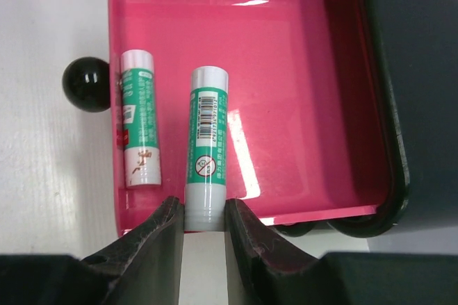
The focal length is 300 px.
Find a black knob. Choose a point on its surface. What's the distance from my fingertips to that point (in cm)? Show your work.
Where the fingertips would meet: at (203, 203), depth ≈ 14.9 cm
Black knob: at (85, 76), depth ≈ 15.7 cm
Forward = object depth - fingertip depth = 15.7 - 14.9 = 0.8 cm
Right of the fingertips ≈ -6.2 cm
Down from the fingertips ≈ -6.5 cm
Straight-line distance = sqrt(forward^2 + right^2 + down^2) = sqrt(0.8^2 + (-6.2)^2 + (-6.5)^2) = 9.0 cm
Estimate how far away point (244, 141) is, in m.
0.190
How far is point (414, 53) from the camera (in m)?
0.183
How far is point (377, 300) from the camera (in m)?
0.030
